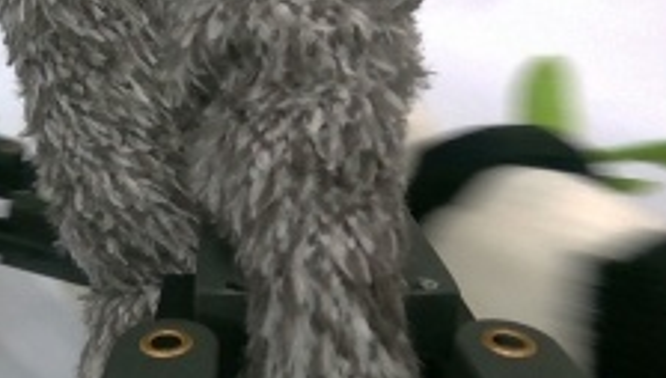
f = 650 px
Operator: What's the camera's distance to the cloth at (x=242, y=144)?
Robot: ~3.2 in
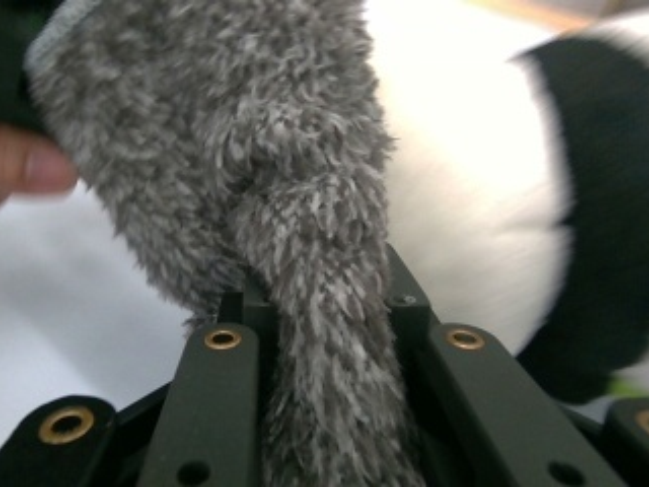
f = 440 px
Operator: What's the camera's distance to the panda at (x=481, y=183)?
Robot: ~5.4 in
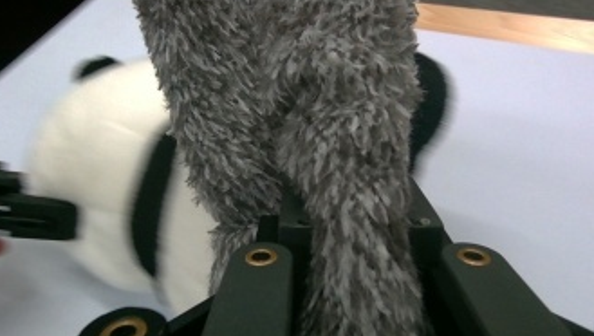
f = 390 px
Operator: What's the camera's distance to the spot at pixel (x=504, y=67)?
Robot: ~12.6 in
